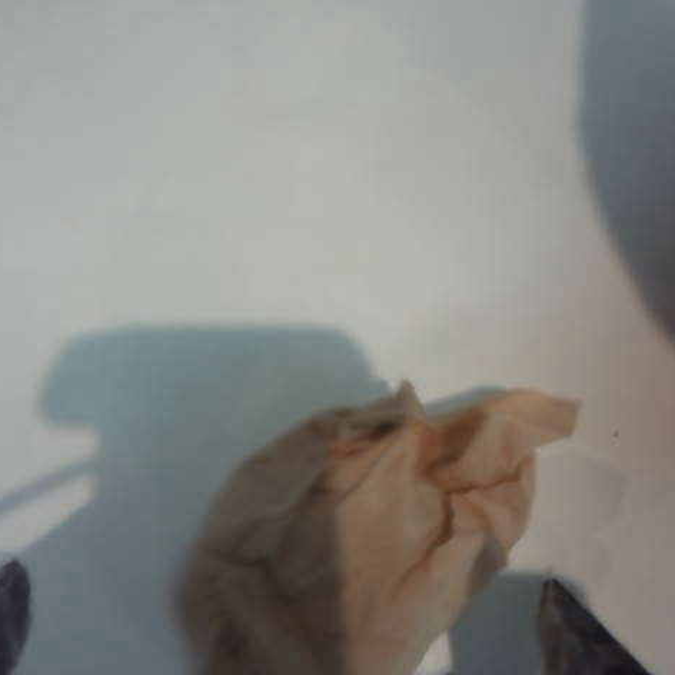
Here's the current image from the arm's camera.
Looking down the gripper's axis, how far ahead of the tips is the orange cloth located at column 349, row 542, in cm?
2.0
